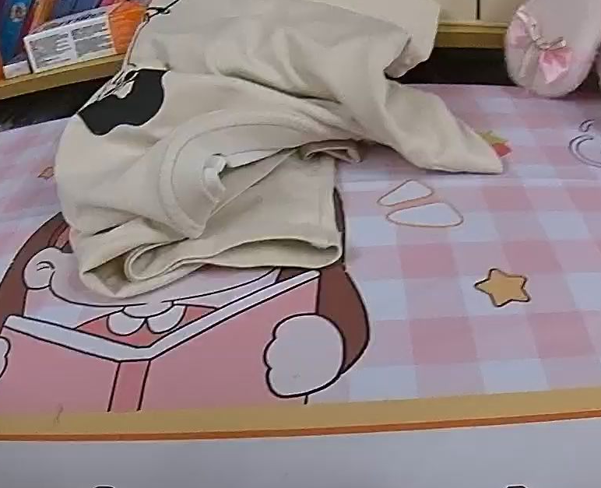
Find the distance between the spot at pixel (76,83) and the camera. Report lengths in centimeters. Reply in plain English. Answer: In this image, the depth of the spot at pixel (76,83) is roughly 51.5 centimeters.
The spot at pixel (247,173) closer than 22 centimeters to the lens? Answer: no
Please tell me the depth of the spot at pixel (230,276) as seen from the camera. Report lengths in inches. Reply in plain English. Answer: In camera coordinates, the spot at pixel (230,276) has a depth of 10.8 inches.
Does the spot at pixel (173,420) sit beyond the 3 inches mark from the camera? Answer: yes
